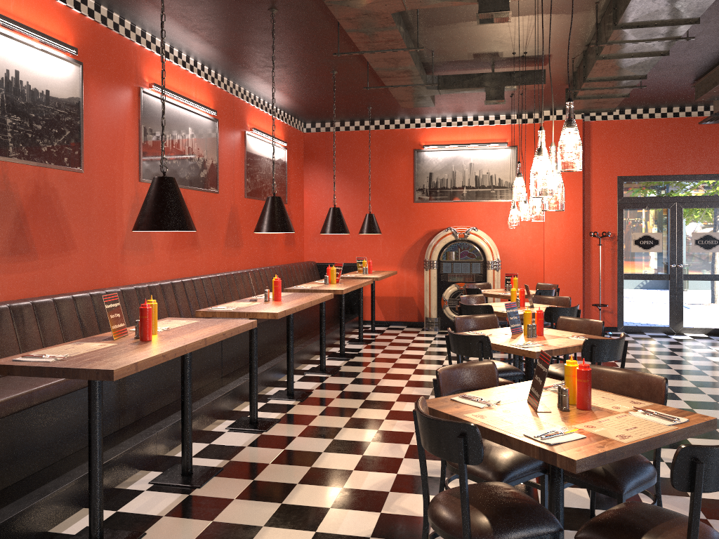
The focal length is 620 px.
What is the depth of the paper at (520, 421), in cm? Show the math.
Opposite edges: (467, 414), (556, 429)
Actual size ≈ 39.7 cm
Apparent size = √((556 − 467)² + (429 − 414)²) = 90 px
Depth = focal length × actual size / apparent size = 620 × 39.7 / 90 = 273.5 cm
